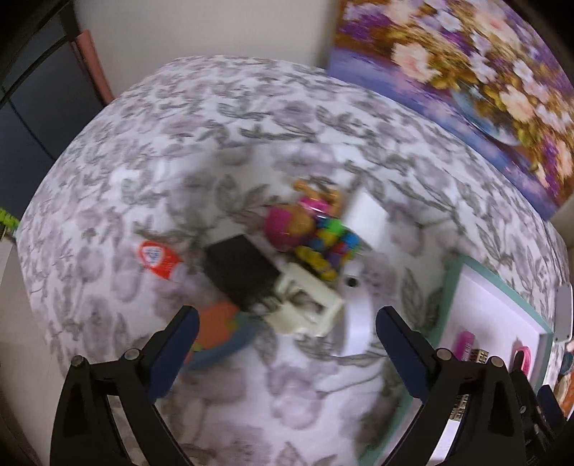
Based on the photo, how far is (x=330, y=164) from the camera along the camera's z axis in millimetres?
237

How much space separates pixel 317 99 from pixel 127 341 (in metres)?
0.409

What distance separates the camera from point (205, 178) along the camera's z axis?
0.229m

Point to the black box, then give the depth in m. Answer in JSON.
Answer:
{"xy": [241, 271], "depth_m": 0.153}

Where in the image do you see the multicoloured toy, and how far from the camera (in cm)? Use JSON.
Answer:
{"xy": [329, 236], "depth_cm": 16.6}

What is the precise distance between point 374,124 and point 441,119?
157 mm

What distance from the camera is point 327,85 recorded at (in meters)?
0.310

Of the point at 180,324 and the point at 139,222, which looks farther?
the point at 139,222

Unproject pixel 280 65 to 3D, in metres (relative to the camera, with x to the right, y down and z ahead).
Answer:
(-0.011, -0.376, 0.344)

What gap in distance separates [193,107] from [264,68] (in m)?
0.178

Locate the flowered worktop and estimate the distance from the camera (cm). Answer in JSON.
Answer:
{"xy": [251, 118], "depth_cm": 27.0}

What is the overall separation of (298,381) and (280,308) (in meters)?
0.066

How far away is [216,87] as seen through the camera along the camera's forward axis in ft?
1.028

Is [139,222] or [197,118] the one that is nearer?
[139,222]

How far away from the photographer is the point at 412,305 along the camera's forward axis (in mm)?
179

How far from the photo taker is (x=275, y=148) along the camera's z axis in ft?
0.758

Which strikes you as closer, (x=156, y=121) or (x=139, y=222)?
(x=139, y=222)

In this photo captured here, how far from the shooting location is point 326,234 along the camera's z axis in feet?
0.548

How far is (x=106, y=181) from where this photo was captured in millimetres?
236

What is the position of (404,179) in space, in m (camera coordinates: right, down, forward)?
(0.143, -0.082, 0.231)
